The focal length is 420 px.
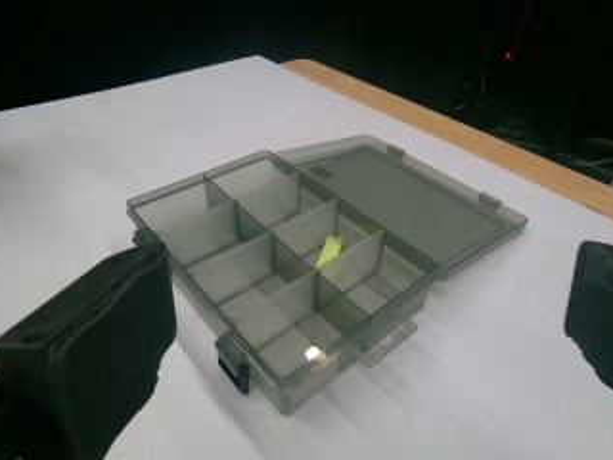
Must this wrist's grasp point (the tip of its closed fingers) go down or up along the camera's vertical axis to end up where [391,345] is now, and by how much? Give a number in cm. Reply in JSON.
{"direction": "down", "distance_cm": 5.8}

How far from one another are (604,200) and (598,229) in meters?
0.079

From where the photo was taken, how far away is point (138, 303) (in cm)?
7.6

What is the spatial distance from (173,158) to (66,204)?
0.368 ft

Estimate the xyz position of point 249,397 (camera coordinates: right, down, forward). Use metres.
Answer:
(-0.033, 0.098, 0.245)

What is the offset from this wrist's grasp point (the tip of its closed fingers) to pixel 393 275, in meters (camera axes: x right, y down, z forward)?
(0.049, 0.027, 0.192)

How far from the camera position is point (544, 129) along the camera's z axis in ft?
5.857

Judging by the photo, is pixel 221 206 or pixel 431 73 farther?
pixel 431 73

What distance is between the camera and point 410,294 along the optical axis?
255 mm

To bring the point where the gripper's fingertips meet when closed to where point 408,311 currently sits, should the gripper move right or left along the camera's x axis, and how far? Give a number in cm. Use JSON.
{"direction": "right", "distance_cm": 5.3}

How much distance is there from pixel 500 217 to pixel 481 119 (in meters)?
1.837

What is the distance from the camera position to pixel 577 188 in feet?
1.426

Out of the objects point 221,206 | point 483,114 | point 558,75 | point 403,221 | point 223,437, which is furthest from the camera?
point 483,114

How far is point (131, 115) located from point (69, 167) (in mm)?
125

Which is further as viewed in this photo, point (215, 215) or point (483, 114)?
point (483, 114)

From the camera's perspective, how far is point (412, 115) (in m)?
0.583

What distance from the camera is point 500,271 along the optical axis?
12.72 inches

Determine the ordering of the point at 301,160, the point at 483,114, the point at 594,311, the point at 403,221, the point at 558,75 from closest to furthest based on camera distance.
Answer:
the point at 594,311 < the point at 403,221 < the point at 301,160 < the point at 558,75 < the point at 483,114

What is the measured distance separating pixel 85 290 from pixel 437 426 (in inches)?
8.62

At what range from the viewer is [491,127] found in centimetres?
198.5

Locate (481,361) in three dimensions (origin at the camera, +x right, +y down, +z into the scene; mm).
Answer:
(113, 85, 262)

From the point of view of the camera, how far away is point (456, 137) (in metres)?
0.533

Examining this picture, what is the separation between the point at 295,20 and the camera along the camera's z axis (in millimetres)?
1363

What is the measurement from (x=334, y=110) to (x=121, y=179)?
275mm

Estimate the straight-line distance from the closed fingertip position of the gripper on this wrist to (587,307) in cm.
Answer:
5.2

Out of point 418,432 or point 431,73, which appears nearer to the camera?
point 418,432

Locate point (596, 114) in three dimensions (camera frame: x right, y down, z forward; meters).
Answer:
(1.233, -0.493, 1.683)
